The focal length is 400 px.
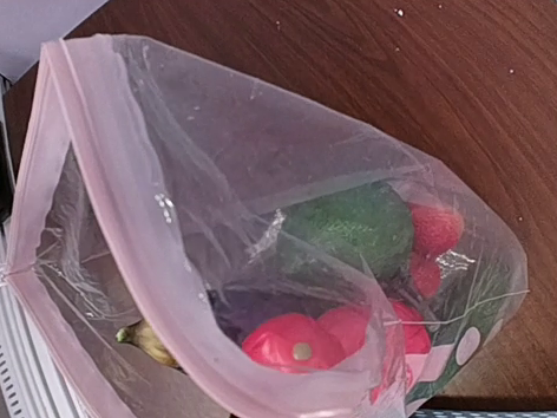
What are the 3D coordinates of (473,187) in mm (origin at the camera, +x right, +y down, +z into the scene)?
(172, -19, 325)

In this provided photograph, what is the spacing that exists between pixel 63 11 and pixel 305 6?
422 millimetres

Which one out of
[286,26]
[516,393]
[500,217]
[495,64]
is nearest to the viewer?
[516,393]

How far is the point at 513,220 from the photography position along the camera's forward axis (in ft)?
1.01

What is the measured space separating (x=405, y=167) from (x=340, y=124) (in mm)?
74

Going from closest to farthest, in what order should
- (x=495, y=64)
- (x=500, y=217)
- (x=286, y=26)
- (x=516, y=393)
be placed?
(x=516, y=393) < (x=500, y=217) < (x=495, y=64) < (x=286, y=26)

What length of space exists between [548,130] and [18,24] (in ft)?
2.49

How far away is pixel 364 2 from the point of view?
1.352 ft

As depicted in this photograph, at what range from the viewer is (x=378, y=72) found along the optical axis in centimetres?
38.1

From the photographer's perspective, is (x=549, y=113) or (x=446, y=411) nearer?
(x=446, y=411)

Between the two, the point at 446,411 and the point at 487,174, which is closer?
the point at 446,411

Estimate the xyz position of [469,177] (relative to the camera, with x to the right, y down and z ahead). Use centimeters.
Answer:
(16.9, -2.7, 32.8)

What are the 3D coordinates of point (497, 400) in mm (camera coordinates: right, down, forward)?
(181, 156, 269)

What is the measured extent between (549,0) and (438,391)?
0.44 meters

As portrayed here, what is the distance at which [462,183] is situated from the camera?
0.33 m

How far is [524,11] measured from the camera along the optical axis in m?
0.36

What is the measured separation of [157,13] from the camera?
19.55 inches

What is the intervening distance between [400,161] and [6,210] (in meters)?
0.49

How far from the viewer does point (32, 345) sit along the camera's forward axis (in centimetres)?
39.4

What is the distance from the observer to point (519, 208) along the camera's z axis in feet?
1.01

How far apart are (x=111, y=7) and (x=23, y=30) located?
6.83 inches

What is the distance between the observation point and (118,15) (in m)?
0.52
